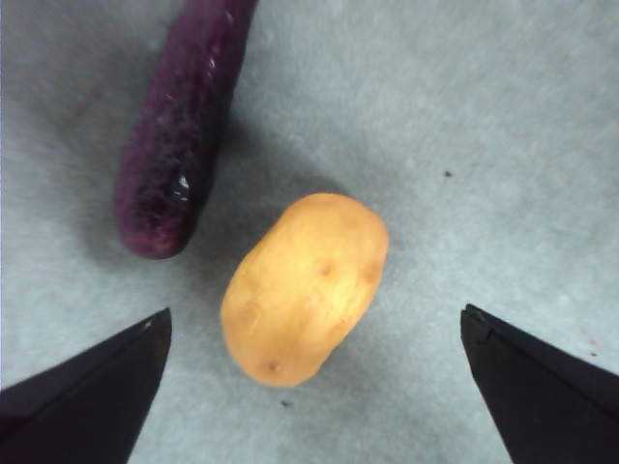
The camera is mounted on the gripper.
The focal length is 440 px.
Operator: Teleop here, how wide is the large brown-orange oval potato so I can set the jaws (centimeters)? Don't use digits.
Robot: six centimetres
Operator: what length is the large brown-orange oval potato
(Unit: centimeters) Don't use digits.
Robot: nine centimetres
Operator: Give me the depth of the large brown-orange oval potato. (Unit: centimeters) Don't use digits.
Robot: eighteen centimetres
